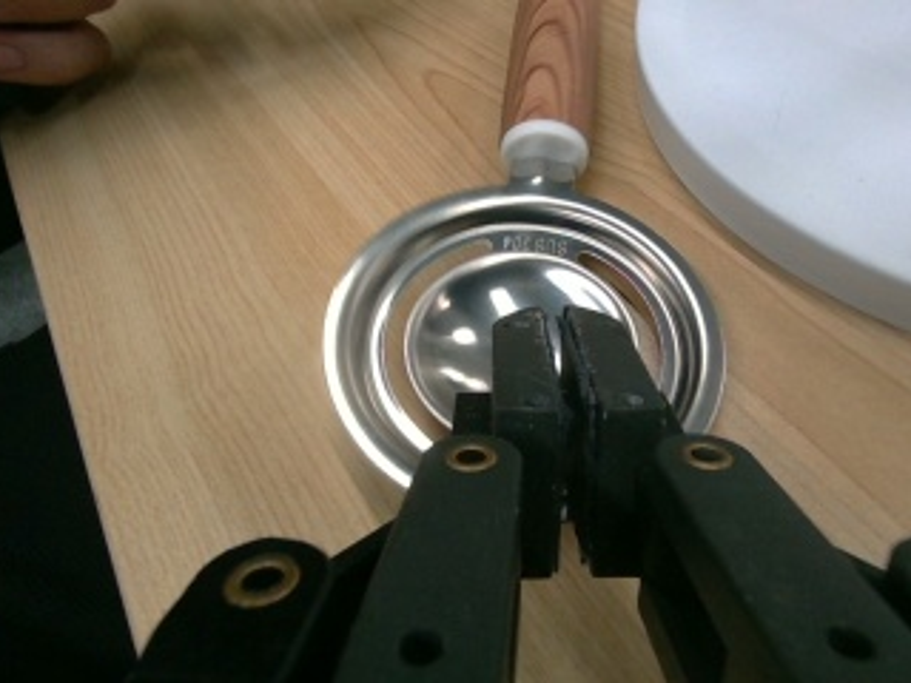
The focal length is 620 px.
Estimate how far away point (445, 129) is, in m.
0.172
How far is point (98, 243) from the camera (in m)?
0.175
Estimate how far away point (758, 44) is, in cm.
15.2
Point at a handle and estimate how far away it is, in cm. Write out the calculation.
Position in the image: (565, 101)
Edges: (509, 78), (593, 88)
Apparent size = √((593 - 509)² + (88 - 78)²) = 85 px
True size ≈ 2.1 cm
Distance from the camera = focal length · true size / apparent size = 620 · 2.1 / 85 = 15.3 cm
